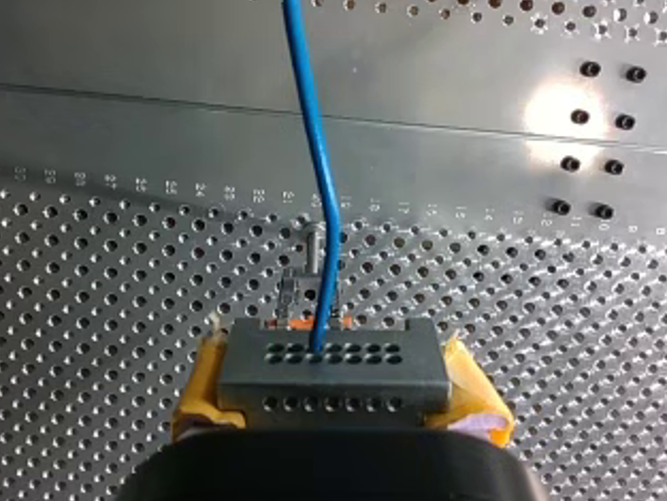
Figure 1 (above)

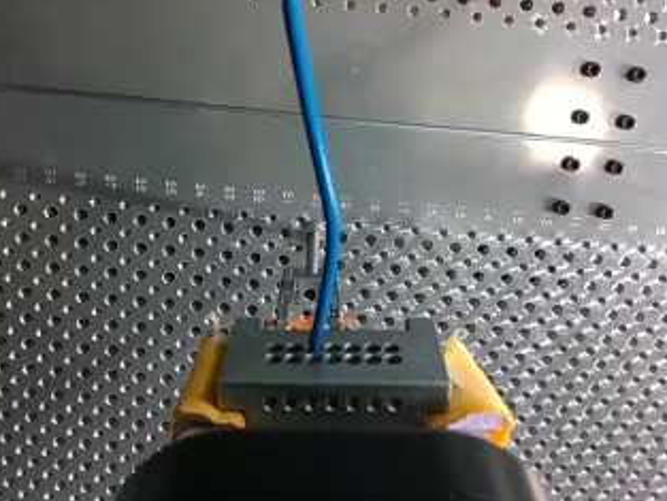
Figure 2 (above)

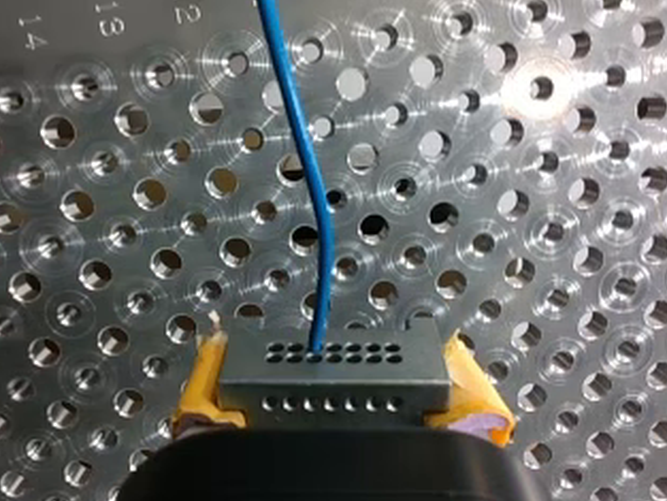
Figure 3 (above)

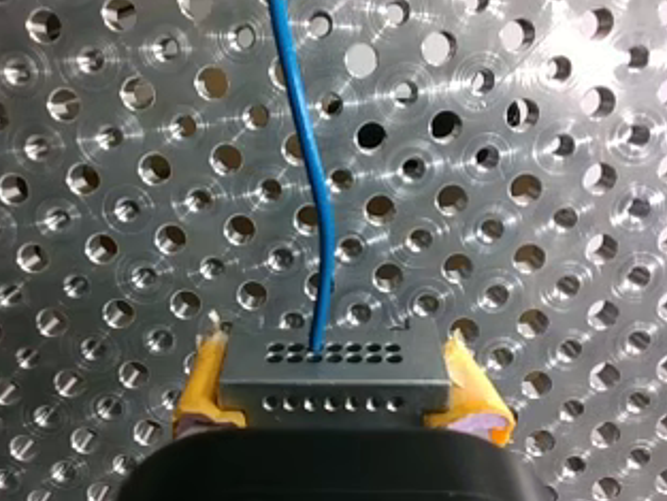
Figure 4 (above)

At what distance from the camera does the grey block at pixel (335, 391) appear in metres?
0.114 meters.
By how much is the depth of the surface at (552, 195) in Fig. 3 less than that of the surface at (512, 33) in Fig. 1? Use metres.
0.229 meters.
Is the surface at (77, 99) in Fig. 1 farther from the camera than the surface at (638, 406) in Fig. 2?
No.
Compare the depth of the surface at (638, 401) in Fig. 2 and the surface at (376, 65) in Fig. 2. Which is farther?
The surface at (638, 401) in Fig. 2.
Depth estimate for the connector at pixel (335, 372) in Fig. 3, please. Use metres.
0.104 meters.
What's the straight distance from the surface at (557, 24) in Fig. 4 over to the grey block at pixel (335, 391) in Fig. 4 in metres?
0.114 meters.
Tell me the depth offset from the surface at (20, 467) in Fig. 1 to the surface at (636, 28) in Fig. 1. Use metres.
-0.080 meters.
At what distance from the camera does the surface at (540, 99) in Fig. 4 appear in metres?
0.172 meters.
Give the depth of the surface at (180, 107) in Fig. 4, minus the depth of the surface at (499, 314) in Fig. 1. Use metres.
-0.294 meters.
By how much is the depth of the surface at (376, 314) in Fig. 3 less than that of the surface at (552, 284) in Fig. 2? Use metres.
0.273 meters.
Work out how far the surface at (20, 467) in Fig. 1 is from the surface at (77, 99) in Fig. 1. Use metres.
0.289 meters.
